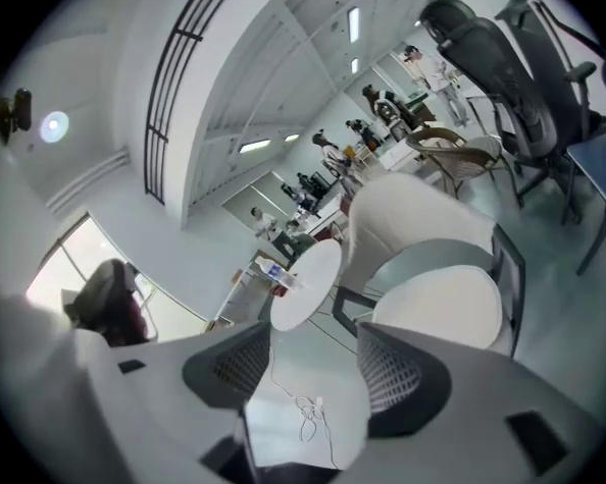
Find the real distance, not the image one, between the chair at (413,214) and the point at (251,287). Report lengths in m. Close to 3.03m.
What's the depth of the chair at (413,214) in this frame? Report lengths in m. Looks like 0.40m.
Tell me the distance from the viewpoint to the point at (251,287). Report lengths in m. About 2.91m from the camera.
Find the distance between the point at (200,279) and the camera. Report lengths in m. Around 2.56m.
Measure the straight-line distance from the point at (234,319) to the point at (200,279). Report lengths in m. approx 0.98m
